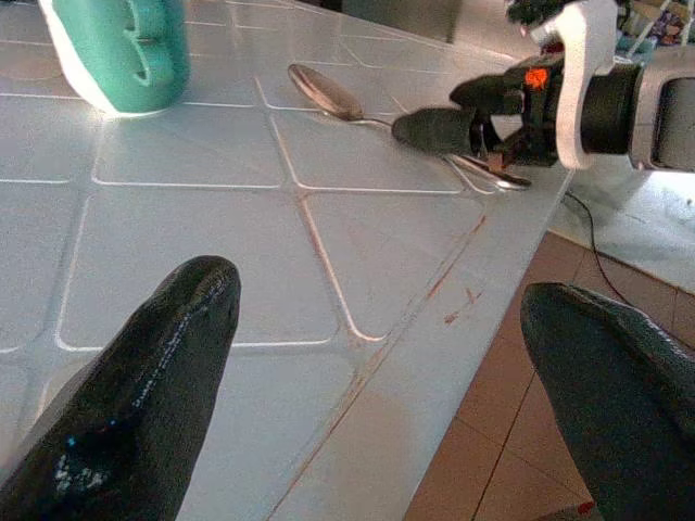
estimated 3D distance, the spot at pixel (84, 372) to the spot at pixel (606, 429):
3.3 inches
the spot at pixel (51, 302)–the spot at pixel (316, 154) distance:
6.7 inches
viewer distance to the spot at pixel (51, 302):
6.8 inches
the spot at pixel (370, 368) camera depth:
6.6 inches
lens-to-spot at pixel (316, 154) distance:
11.2 inches
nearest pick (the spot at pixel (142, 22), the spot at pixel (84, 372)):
the spot at pixel (84, 372)
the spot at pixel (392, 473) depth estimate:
5.4 inches
